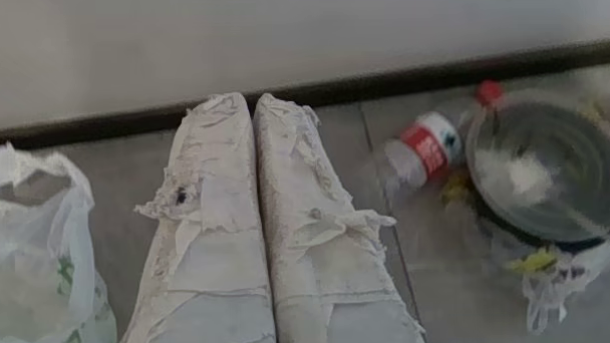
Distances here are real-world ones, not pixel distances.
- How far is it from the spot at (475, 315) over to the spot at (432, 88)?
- 0.280 metres
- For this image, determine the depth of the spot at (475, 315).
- 0.735 metres
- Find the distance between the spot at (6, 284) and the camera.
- 0.532 metres
